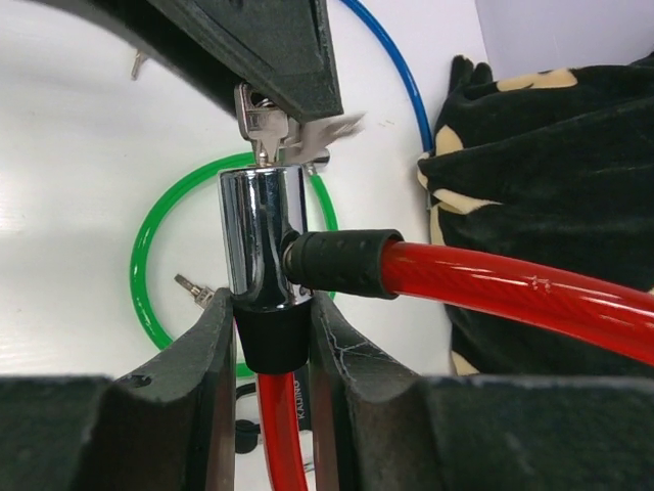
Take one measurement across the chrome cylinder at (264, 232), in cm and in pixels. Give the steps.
Actual size ≈ 4.0 cm
Opposite edges: (260, 168), (270, 311)
Size in pixels = √((270 − 260)² + (311 − 168)²) = 143 px
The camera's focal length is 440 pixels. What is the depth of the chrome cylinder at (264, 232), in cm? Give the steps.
Distance from the camera = focal length × actual size ÷ size in pixels = 440 × 4.0 ÷ 143 = 12.3 cm
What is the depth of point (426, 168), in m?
0.504
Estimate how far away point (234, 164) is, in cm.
42.2
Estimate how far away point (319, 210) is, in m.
0.464
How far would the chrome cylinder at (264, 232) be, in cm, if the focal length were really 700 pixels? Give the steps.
Distance from the camera = focal length × actual size ÷ size in pixels = 700 × 4.0 ÷ 143 = 19.6 cm
